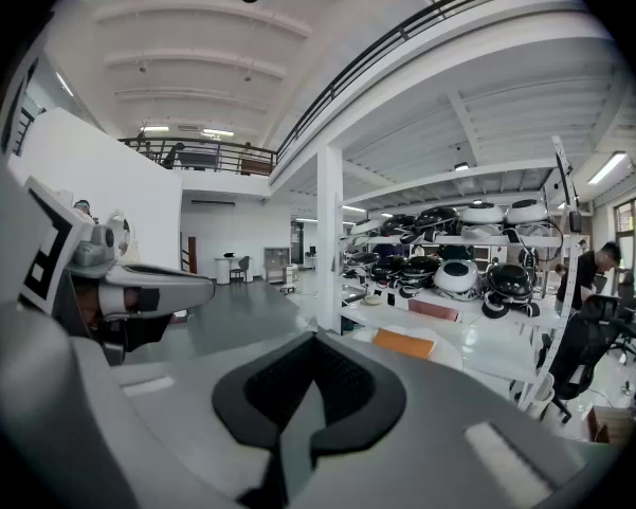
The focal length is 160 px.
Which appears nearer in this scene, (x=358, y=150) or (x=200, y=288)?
(x=200, y=288)

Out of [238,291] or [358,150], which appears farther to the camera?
[238,291]

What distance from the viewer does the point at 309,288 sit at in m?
4.75

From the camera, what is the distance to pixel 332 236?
72.22 inches

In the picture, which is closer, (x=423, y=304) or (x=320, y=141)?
(x=423, y=304)

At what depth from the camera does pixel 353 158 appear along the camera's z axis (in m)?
2.43

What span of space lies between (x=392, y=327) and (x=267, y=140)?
5960mm

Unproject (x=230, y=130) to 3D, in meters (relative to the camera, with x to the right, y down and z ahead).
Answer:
(-2.964, -4.211, 4.187)

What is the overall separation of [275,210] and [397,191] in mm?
4343

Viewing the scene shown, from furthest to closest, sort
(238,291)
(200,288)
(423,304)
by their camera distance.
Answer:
(238,291), (423,304), (200,288)

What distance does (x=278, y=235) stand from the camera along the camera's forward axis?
5037 mm

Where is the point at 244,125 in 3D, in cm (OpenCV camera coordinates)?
(-236.1, -421.0, 407.3)

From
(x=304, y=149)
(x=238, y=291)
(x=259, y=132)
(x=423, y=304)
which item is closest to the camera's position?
(x=423, y=304)

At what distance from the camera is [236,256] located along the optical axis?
170.74 inches

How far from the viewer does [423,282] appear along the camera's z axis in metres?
1.14

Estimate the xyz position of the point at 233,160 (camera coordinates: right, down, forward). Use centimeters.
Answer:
(-215.3, -241.1, 343.8)

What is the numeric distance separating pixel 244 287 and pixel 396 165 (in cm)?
436.0

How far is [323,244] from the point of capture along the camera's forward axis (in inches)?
74.30

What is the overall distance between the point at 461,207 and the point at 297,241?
504.2 cm

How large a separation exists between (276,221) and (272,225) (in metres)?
0.20

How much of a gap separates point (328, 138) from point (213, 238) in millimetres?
3913

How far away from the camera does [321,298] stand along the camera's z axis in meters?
1.96

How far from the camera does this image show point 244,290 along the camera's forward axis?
3550 millimetres
